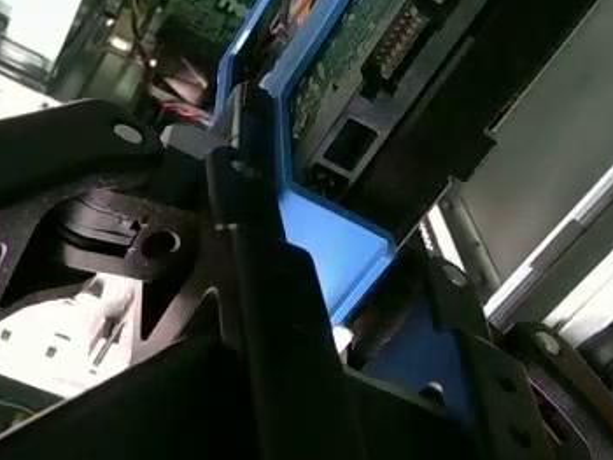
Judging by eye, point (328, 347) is 8.6 cm from the camera.
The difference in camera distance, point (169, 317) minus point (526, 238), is -24.8 cm.
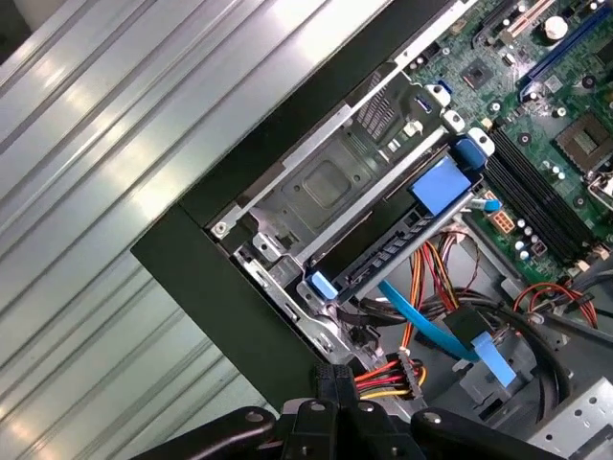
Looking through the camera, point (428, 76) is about 33.5 cm away.
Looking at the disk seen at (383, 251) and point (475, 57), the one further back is point (475, 57).
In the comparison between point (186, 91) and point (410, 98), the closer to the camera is point (410, 98).
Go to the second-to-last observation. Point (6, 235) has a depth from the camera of 8.9 cm.
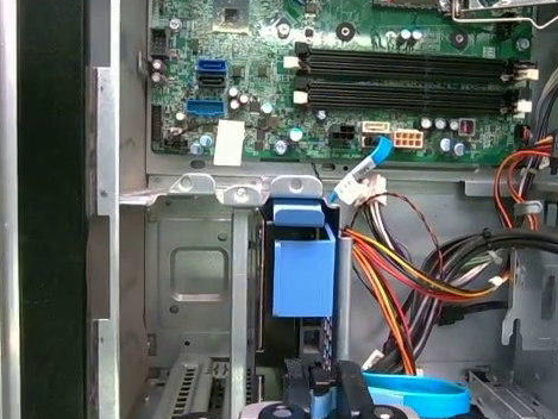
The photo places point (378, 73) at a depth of 28.8 cm.
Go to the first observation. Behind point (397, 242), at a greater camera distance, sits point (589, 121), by 22.0 cm.
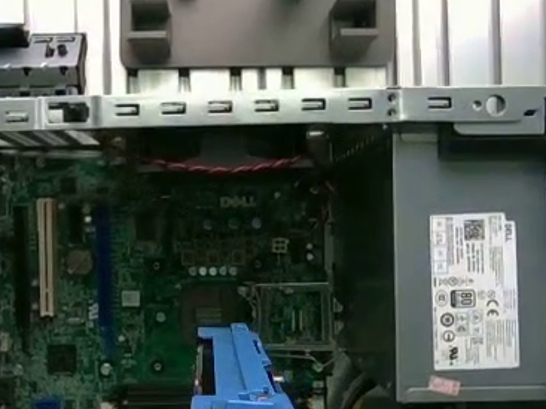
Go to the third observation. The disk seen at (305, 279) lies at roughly 15.9 cm from the camera.
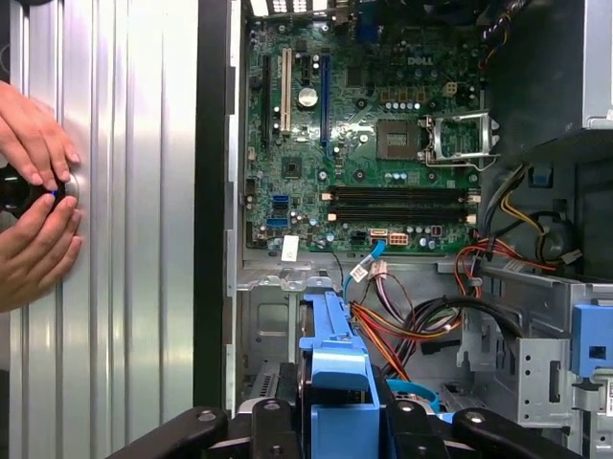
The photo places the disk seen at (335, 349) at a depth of 12.9 cm.
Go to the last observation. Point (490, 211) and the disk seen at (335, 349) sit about 31.6 cm from each other.
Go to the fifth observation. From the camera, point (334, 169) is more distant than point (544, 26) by 9.9 cm.
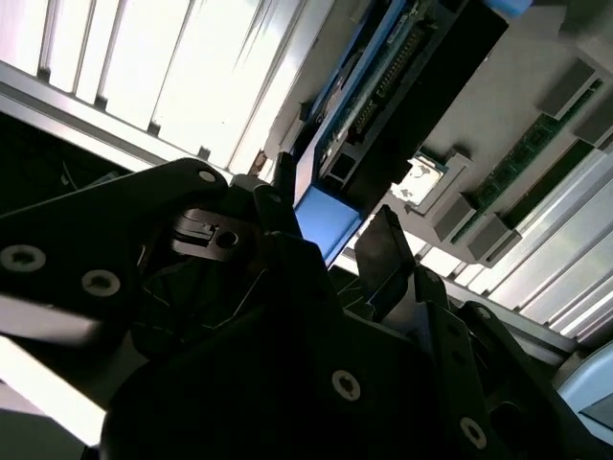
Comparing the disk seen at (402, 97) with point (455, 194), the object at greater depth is point (455, 194).
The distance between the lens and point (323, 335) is 7.2 cm.
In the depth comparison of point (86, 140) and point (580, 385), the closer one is point (86, 140).
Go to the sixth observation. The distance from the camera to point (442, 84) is 11.0 cm.
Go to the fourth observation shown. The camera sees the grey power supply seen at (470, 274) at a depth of 30.3 cm.
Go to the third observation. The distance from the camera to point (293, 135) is 28.9 cm.
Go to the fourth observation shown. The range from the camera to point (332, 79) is 46.3 cm.
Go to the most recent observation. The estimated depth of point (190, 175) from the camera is 10.3 cm.
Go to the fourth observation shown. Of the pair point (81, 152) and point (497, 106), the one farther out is point (81, 152).
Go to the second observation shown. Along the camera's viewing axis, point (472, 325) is 15.6 cm out.
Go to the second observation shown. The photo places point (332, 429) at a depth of 9.9 cm.
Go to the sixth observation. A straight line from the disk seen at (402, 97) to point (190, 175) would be 6.6 cm long.
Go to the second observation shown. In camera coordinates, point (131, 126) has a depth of 36.4 cm.
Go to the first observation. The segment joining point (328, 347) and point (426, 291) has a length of 4.3 cm.
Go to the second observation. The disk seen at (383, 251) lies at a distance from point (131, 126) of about 28.6 cm.
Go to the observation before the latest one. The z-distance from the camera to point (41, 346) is 42.0 cm.
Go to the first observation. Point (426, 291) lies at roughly 12.4 cm from the camera.
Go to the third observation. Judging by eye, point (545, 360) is 28.4 cm from the camera.
